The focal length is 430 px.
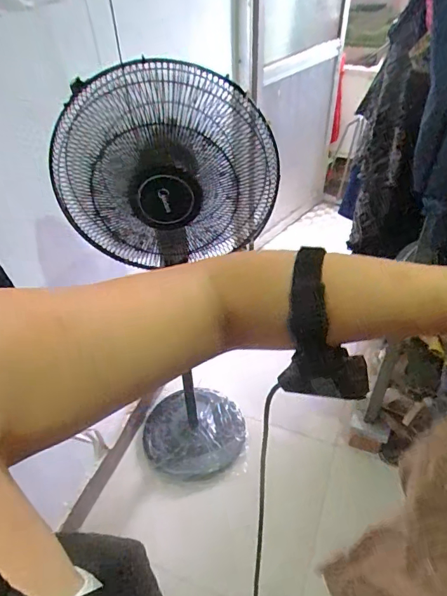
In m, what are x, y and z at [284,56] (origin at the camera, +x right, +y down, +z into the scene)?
(0.288, -1.132, 2.028)

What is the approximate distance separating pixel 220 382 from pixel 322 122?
5.507 feet

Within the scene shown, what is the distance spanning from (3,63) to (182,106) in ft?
0.999

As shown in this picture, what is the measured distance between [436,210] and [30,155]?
0.836 metres

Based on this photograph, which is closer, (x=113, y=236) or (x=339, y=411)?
(x=113, y=236)

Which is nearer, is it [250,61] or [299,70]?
[250,61]

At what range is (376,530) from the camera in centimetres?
76.2

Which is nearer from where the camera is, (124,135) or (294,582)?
(124,135)

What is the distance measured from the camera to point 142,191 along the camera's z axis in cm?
82.5

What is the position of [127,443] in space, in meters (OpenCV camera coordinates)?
(-0.356, 0.542, 1.606)

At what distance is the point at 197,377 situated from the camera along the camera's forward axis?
1.786 m

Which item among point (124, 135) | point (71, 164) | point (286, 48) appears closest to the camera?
point (124, 135)

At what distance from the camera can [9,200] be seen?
3.201ft

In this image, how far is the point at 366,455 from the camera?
4.996 feet

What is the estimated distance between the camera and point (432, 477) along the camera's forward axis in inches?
19.40

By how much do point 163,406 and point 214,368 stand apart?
0.255 metres

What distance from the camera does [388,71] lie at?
3.273 ft

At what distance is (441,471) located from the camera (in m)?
0.482

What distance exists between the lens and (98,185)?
2.736ft

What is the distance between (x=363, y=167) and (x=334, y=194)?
5.603 feet

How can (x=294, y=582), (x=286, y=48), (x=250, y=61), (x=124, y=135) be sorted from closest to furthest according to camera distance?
(x=124, y=135) < (x=294, y=582) < (x=250, y=61) < (x=286, y=48)

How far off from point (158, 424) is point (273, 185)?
1.137 meters

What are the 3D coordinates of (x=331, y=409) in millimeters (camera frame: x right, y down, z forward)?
(400, 414, 1604)
